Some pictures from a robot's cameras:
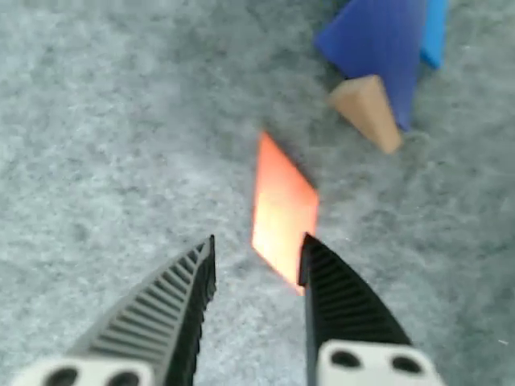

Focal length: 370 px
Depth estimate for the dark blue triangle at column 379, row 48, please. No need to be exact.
about 12 cm

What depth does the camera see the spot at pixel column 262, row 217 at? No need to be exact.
about 16 cm

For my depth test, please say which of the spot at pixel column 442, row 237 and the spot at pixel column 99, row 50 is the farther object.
the spot at pixel column 442, row 237

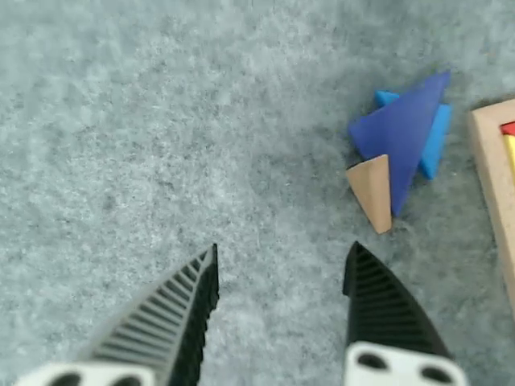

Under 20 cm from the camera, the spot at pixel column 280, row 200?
yes

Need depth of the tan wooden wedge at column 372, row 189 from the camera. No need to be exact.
about 16 cm

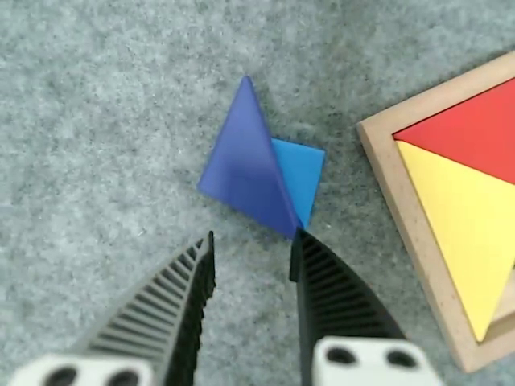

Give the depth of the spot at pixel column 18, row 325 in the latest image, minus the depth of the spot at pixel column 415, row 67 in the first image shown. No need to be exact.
2 cm

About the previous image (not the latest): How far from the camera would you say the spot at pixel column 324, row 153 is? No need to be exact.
about 17 cm

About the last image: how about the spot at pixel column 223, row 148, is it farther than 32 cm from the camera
no

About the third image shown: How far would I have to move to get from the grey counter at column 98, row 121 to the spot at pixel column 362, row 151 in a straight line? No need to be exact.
about 11 cm

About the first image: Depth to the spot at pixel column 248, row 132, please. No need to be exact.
about 15 cm

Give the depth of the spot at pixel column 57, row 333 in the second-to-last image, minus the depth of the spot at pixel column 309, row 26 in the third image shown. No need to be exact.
3 cm

